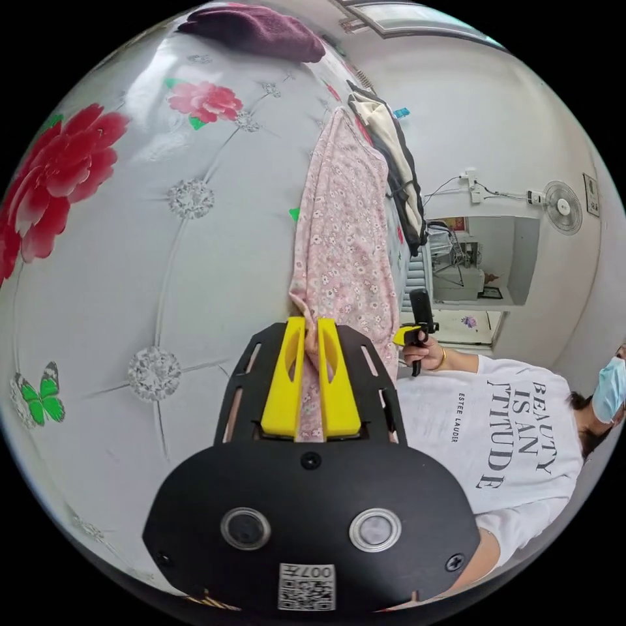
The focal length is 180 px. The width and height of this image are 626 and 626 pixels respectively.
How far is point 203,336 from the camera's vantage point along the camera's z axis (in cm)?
12.4

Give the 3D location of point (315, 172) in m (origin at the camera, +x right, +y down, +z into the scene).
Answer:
(0.002, -0.215, 0.222)

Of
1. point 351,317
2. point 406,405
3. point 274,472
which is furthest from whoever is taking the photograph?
point 406,405

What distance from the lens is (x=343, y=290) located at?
26.0 centimetres

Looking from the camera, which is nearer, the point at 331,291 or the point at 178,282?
the point at 178,282

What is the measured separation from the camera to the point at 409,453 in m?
0.046

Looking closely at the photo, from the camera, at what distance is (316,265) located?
0.693ft

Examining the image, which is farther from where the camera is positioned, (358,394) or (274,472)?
(358,394)

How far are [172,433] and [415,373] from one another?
513mm

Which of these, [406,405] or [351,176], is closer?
[351,176]

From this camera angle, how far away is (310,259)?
0.675ft

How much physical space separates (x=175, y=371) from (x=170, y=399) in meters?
0.022

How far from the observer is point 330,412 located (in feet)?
0.219

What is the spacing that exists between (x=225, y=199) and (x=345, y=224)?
0.661 feet

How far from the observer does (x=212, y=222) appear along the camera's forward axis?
0.126 metres

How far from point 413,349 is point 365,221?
32.6 centimetres

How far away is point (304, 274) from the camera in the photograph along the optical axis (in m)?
0.200

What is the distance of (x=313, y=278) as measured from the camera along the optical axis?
205 mm

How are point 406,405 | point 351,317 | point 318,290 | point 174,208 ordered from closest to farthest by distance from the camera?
point 174,208 < point 318,290 < point 351,317 < point 406,405

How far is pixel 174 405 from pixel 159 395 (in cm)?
1.4

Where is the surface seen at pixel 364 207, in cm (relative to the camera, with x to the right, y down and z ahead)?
(10.5, -23.0, 33.1)

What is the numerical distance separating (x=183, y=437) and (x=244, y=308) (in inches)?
4.75

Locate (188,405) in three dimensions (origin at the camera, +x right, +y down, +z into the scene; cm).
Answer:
(-9.6, 6.7, 11.1)
